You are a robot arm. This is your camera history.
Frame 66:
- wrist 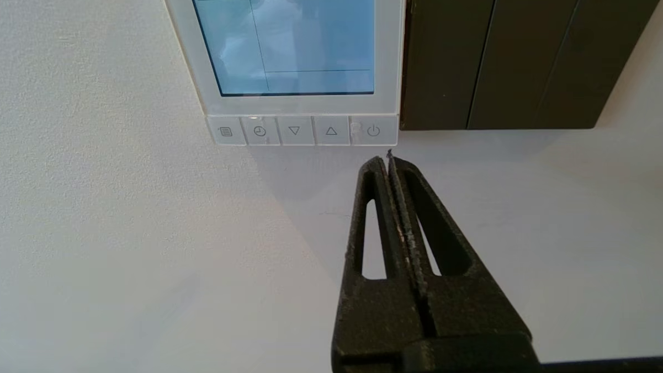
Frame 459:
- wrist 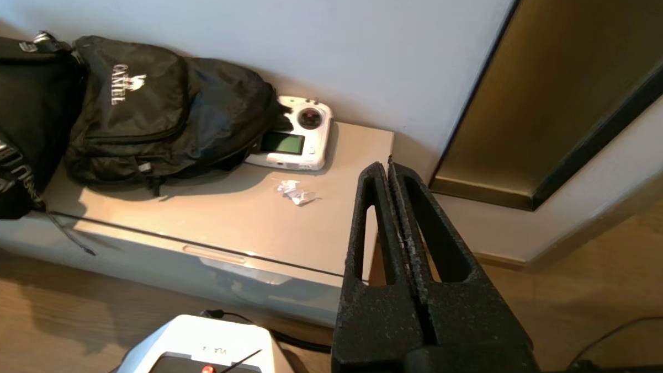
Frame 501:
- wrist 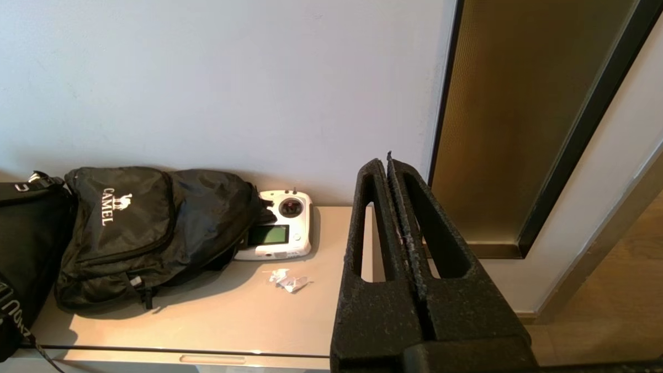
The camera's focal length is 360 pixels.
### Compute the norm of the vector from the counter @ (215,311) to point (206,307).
Approx. 2.1 centimetres

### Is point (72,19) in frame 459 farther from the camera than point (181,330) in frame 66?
Yes

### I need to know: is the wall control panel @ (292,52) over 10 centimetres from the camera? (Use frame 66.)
Yes

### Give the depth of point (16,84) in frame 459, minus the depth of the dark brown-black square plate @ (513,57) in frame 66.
47.6 centimetres

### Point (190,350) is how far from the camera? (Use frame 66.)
Approx. 30.2 centimetres

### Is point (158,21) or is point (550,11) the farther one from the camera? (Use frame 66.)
Point (158,21)

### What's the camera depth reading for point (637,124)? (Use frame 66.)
Approx. 15.7 centimetres

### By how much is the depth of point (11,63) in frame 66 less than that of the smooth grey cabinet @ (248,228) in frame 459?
49.4 centimetres

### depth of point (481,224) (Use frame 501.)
Approx. 91.6 centimetres

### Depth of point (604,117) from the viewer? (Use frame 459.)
Approx. 64.5 centimetres

